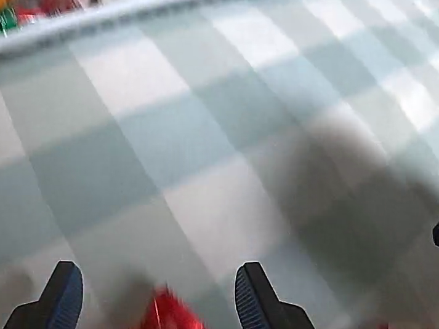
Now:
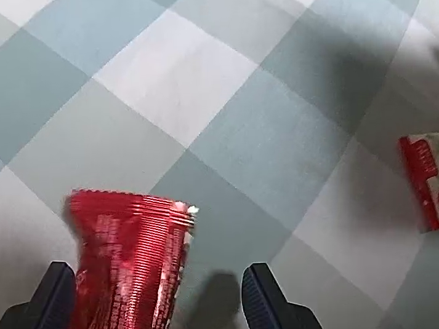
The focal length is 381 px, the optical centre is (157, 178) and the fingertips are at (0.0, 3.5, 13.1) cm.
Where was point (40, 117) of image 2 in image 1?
[107, 211]
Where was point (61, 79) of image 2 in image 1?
[135, 186]
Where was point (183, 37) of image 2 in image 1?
[243, 184]
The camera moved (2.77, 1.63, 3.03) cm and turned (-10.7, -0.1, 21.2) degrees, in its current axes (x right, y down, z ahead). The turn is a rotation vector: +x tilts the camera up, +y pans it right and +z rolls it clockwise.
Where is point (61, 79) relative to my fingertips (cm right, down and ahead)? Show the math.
Match in image 1: (135, 186)
Lens distortion: too large to triangulate
Estimated depth: about 16.6 cm
Right of the camera: about -4.4 cm
Down from the camera: about -4.5 cm
From the fingertips = (right, down, depth) - fingertips = (-4.4, -4.5, 16.6) - (0.0, 3.5, 13.1) = (-4.4, -8.0, 3.5) cm
Is that point where the fingertips would close? no
